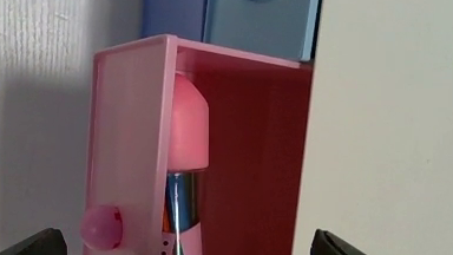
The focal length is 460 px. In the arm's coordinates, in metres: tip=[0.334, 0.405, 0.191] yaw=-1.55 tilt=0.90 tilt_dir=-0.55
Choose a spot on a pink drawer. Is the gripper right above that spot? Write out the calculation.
Pink drawer: at (255, 93)
Where the gripper would land: (152, 225)
Gap right in the image ~ 0.076 m
Gap up in the image ~ 0.050 m
Image right, in the arm's axes = (cos(yaw), sin(yaw)) = (cos(-1.55), sin(-1.55)) = (0.021, -1.000)
Image up, in the arm's axes = (-sin(yaw), cos(yaw)) = (1.000, 0.021)
Move = gap right * image right + gap up * image up = 0.076 * (0.021, -1.000) + 0.050 * (1.000, 0.021) = (0.052, -0.075) m
New position = tip + move = (0.334, 0.405) + (0.052, -0.075) = (0.386, 0.330) m
Length of the move = sqrt(0.052**2 + (-0.075)**2) = 0.091 m
Lined up (within 0.02 m)? 0.091 >= 0.02, so no
